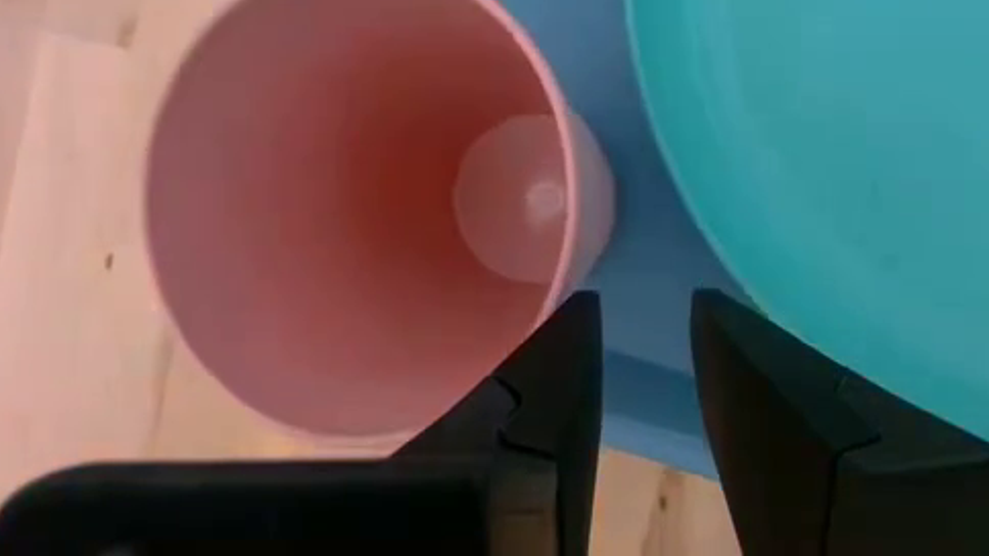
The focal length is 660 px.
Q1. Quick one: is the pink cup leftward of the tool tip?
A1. Yes.

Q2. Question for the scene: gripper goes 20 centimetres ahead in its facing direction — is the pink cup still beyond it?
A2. No.

